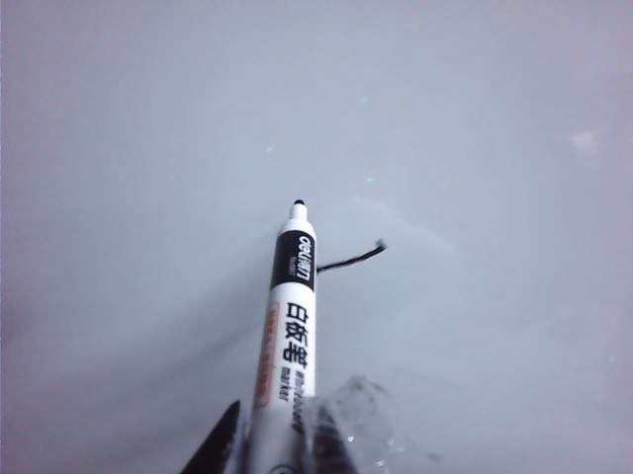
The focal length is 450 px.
**Question:** What's the camera depth reading for point [99, 245]?
[a] 19.7 inches
[b] 37.9 inches
[c] 5.3 inches
[d] 10.2 inches
**Answer:** d

**Question:** Would you say point [324, 228] is behind point [285, 327], depth-wise, from the camera's view?
[a] Yes
[b] No
**Answer:** a

**Question:** What's the camera's distance to point [127, 210]?
[a] 10.0 inches
[b] 5.9 inches
[c] 3.5 inches
**Answer:** a

